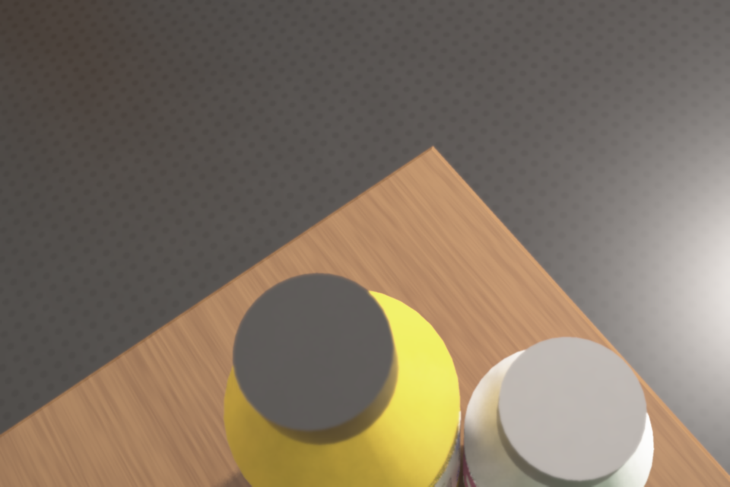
<question>distance from the bottle at (341, 391) to the spot at (434, 443) in centimetres?</question>
<answer>3.6cm.</answer>
<question>which one is more distant the bottle at (341, 391) or the spot at (434, 443)</question>
<answer>The spot at (434, 443).</answer>
<question>Let me know the depth of the spot at (557, 383). In centimetres, please.</question>
<answer>17.0cm.</answer>
